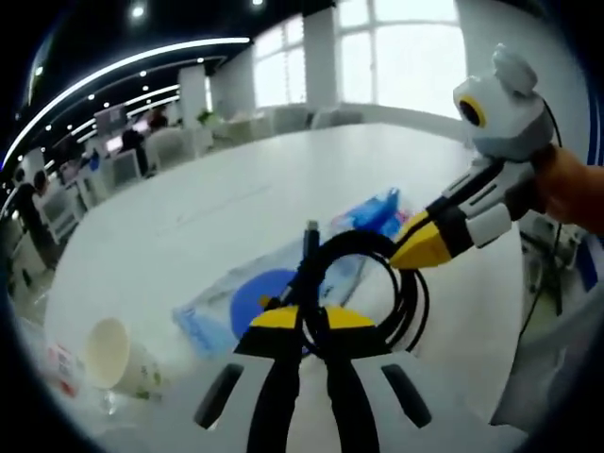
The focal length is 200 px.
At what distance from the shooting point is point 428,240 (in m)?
0.116

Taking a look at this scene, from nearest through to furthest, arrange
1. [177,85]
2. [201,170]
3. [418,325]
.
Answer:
[418,325], [201,170], [177,85]

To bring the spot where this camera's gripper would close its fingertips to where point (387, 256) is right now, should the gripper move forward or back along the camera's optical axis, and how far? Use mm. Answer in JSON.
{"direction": "forward", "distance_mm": 29}

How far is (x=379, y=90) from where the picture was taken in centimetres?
194.7

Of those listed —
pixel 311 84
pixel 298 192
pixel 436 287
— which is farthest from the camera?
pixel 311 84

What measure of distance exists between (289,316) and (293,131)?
2626mm

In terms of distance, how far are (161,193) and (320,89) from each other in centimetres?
283.6

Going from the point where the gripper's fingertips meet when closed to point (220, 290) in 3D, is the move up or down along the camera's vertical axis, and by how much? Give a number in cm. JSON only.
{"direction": "down", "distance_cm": 3.0}

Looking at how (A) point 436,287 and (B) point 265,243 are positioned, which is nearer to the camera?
(A) point 436,287

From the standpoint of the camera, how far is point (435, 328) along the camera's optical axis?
0.539ft

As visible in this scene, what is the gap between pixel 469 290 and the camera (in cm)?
19.4

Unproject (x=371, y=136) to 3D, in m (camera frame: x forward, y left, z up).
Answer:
(1.042, -0.355, 0.495)

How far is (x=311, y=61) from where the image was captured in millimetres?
2353

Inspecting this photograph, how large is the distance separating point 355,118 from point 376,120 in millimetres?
266

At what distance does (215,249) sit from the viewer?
0.293 m

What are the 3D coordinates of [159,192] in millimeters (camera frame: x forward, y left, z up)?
(531, 505, 98)

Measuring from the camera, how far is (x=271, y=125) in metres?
2.307

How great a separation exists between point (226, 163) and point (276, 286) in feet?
2.091

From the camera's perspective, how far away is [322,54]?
2170 millimetres

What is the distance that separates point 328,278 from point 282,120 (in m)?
2.528

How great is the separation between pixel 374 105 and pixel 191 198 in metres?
2.416

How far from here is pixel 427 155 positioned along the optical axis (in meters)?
0.731

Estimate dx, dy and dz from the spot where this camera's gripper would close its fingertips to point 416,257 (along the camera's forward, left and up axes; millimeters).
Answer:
(1, -78, 26)

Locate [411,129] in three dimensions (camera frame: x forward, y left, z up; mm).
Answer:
(1460, -886, 810)

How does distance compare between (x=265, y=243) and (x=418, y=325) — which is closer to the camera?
(x=418, y=325)

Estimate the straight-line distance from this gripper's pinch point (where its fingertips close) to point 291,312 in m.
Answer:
0.024

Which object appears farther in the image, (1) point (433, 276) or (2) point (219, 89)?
(2) point (219, 89)
